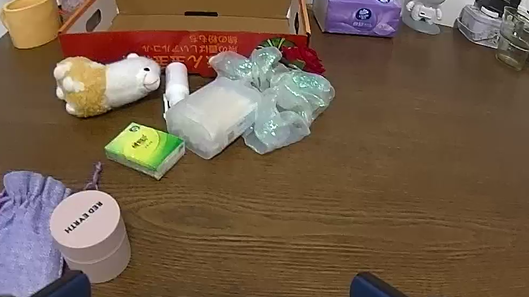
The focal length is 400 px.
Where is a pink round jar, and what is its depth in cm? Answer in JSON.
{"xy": [91, 239], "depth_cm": 27.1}
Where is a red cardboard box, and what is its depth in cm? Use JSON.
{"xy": [168, 46], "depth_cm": 48.3}
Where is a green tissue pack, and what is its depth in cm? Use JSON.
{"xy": [145, 148], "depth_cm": 38.4}
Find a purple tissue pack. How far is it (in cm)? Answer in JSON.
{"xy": [358, 14], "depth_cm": 60.0}
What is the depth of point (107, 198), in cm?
29.6
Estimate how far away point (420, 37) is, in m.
0.649
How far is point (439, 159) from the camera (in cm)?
40.8
